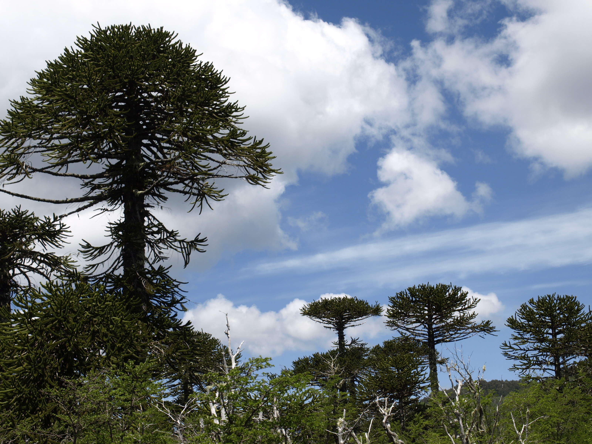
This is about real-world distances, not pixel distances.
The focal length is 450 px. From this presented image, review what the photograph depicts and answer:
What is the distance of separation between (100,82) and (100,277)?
20.3 ft

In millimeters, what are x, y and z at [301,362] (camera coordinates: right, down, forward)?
(416, 10002, 32250)

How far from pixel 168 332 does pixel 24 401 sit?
4065 mm

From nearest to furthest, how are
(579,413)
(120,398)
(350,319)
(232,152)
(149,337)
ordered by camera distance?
(120,398), (149,337), (232,152), (579,413), (350,319)

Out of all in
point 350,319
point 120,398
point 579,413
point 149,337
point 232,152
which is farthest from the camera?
point 350,319

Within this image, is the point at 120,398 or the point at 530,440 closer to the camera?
the point at 120,398

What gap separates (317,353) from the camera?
106 feet

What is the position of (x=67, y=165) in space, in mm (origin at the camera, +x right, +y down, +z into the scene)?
(-7105, -1754, 14023)

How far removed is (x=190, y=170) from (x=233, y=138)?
2105 millimetres

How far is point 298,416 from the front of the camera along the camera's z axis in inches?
395

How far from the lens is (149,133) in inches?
589

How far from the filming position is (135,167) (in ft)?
46.0

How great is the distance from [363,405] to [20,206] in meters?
19.5

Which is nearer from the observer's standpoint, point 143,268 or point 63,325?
point 63,325

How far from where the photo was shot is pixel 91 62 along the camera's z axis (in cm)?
1533

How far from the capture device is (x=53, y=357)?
11.3 meters

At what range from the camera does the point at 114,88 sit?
48.5ft

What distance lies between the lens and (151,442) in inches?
365

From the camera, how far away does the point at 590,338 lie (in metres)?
23.4

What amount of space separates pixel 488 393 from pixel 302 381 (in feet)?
26.0

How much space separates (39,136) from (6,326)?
19.5 ft

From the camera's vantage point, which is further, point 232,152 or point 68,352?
point 232,152

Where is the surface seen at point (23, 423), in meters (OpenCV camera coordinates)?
(-6.23, 4.60, 10.32)
